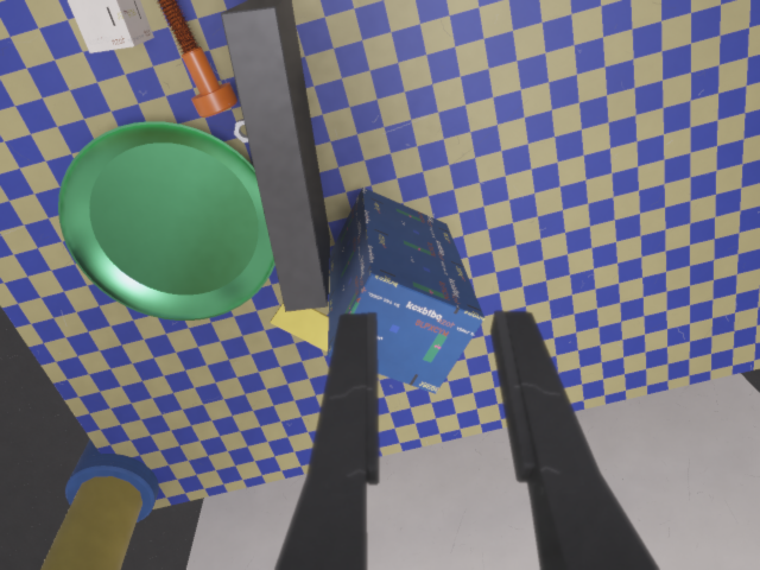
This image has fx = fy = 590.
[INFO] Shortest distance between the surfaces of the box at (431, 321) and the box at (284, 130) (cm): 0.5cm
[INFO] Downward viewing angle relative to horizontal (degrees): 61°
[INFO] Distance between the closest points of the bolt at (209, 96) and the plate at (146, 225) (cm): 1.1cm
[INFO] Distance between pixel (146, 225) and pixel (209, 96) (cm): 13.2cm
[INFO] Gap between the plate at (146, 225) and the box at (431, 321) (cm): 4.4cm
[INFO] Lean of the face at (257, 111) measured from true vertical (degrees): 90°
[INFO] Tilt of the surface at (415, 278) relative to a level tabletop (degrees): 90°
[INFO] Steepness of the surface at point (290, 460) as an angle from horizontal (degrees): 0°
